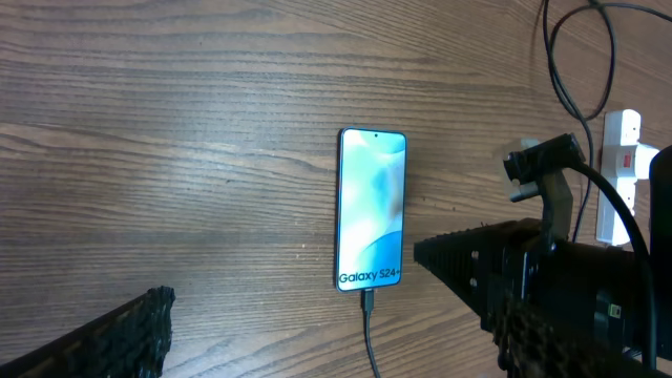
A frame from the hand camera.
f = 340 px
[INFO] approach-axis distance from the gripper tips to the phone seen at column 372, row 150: 24.8 cm
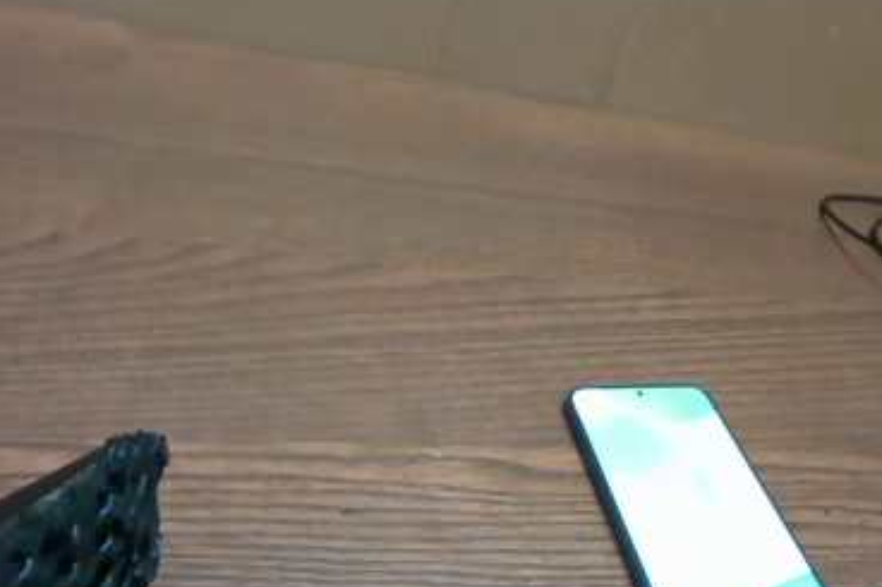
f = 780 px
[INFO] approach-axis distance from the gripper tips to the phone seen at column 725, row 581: 12.9 cm
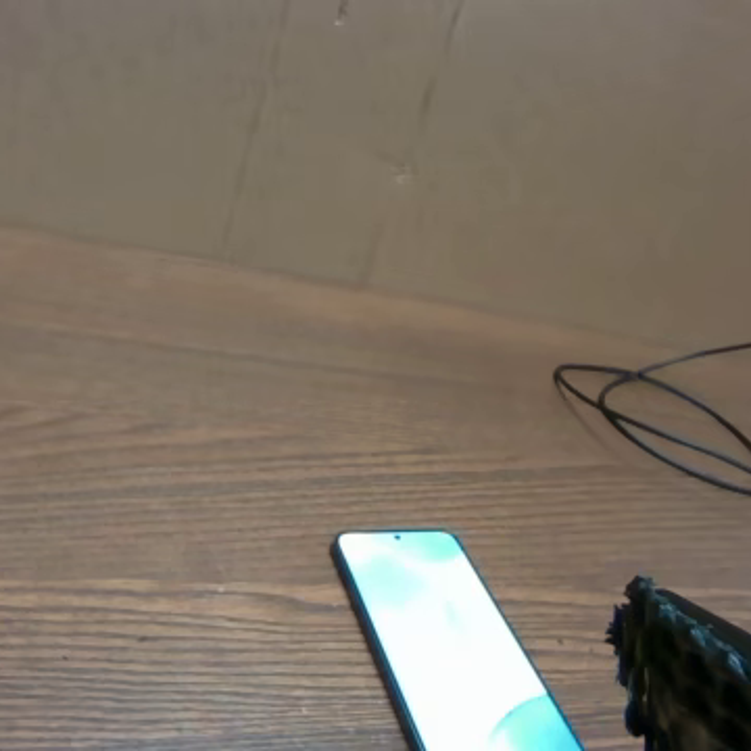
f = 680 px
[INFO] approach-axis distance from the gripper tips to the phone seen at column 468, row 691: 13.3 cm
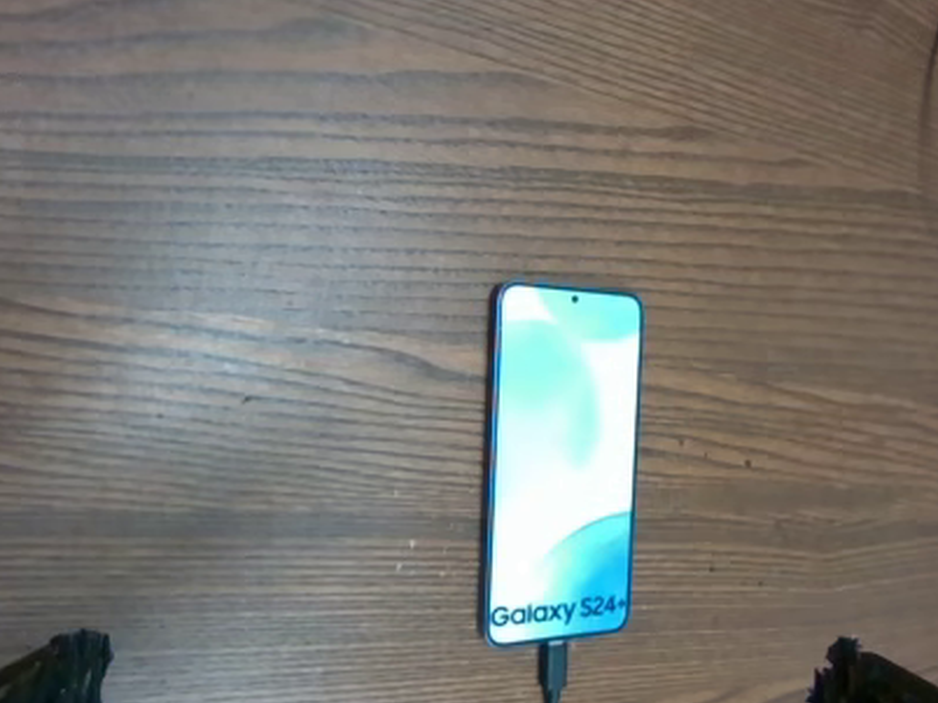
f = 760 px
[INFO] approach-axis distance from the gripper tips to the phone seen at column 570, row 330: 24.8 cm
